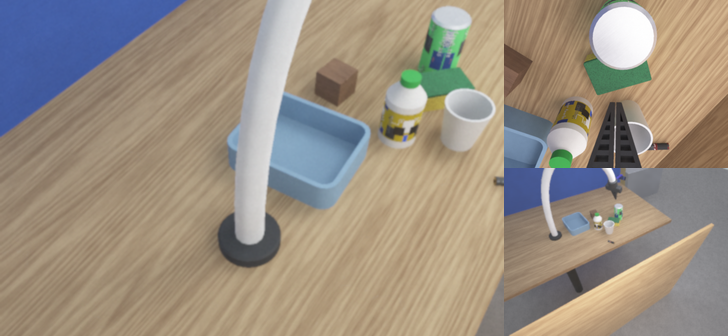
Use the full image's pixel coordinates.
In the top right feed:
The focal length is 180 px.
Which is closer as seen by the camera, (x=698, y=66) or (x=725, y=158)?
(x=698, y=66)

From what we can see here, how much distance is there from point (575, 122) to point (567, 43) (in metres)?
0.128

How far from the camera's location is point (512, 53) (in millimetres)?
293

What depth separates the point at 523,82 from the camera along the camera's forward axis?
0.334 metres

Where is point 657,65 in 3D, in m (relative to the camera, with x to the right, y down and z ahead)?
(0.072, -0.031, 0.318)

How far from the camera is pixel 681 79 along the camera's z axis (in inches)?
12.97

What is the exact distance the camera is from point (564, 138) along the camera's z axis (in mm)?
263

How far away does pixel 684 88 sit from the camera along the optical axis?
1.111 ft

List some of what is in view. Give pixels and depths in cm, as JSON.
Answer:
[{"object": "block", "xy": [514, 69], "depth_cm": 27.0}, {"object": "can", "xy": [622, 34], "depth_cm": 17.2}, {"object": "battery", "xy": [659, 146], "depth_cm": 39.2}, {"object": "cup", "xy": [636, 130], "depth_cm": 34.5}, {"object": "sponge", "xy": [613, 77], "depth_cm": 28.5}, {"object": "bottle", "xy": [569, 132], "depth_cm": 26.8}]

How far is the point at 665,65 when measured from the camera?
0.318m

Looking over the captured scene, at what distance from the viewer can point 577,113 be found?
305 millimetres

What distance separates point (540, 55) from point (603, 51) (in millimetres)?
175

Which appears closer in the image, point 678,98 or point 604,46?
point 604,46

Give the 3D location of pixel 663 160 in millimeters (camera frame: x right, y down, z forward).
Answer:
(225, 362, 857)

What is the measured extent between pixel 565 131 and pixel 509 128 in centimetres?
12.5

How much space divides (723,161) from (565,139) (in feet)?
1.844

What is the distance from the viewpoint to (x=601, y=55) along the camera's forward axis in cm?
18.1

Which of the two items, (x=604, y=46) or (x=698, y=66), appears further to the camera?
(x=698, y=66)
